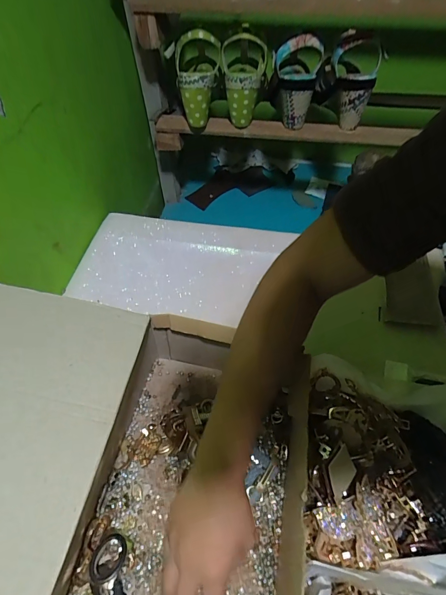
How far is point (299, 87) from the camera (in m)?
0.578
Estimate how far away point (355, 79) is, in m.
0.572
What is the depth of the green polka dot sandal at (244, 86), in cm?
62.9
